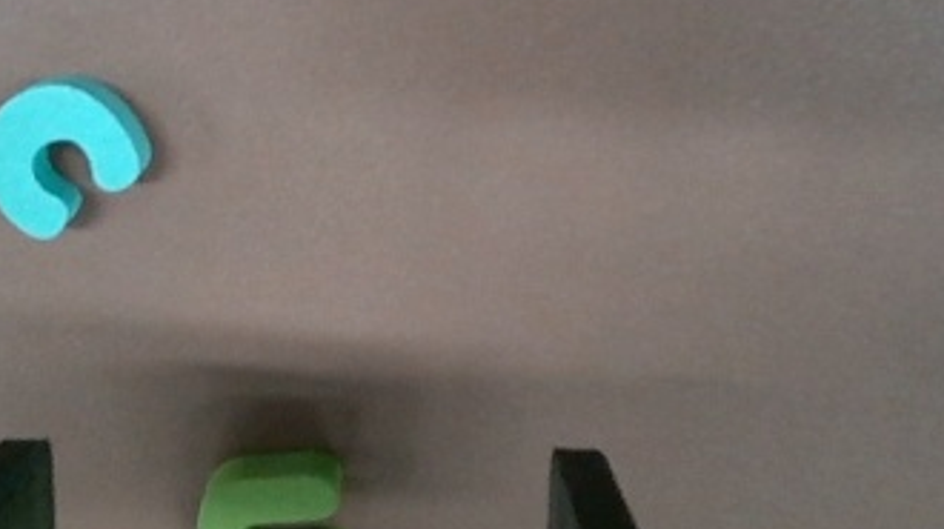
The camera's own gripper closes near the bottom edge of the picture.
The distance from the gripper fingertips to the green letter located at 281,521 is what? Answer: About 3.1 centimetres
